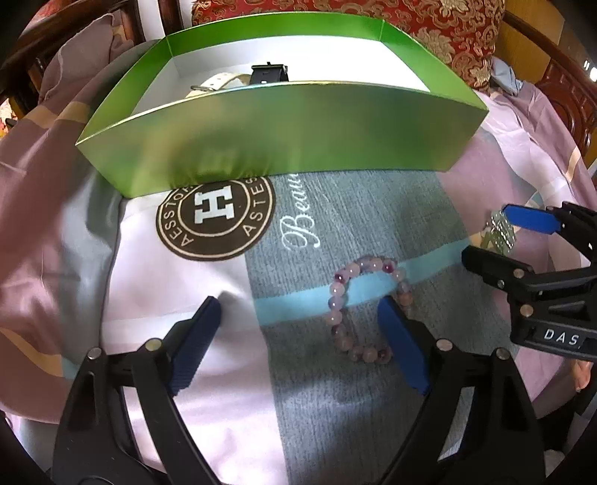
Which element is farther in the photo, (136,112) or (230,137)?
(136,112)

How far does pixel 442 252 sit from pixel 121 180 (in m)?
0.232

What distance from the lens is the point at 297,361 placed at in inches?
4.09

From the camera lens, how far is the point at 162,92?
0.186 metres

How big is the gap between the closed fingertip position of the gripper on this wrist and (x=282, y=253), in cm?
2.7

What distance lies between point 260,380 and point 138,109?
0.238 meters

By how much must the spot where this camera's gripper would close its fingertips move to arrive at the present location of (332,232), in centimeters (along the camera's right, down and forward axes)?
(2.1, -3.7, 0.8)

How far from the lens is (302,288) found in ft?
0.404

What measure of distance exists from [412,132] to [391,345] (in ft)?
0.409

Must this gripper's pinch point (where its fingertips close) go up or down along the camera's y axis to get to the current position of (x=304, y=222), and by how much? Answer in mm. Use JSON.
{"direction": "up", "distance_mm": 44}

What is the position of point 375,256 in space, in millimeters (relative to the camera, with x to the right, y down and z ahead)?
(46, 12, 131)

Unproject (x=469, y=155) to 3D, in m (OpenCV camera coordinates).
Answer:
(0.165, -0.079, 0.166)

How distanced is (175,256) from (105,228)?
0.071 meters

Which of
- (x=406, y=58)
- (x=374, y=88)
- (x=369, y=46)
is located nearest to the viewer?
(x=374, y=88)

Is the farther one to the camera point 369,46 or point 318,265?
point 369,46

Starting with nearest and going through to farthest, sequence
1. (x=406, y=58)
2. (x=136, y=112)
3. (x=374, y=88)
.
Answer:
(x=374, y=88) → (x=136, y=112) → (x=406, y=58)

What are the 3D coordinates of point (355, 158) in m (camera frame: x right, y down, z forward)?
(0.038, -0.053, 0.146)

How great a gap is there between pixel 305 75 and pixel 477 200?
217 millimetres

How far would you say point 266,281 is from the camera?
124 millimetres

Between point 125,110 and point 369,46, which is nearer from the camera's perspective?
point 125,110

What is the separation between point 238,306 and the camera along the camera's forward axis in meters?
0.116

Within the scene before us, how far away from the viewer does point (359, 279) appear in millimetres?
125

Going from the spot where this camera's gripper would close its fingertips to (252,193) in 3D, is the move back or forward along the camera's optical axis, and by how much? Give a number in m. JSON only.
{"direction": "forward", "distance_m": 0.020}

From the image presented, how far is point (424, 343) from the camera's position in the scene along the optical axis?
7.1 centimetres

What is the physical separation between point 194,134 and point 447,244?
17.3 centimetres

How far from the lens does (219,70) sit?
22.5cm

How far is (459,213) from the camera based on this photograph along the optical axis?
144 mm
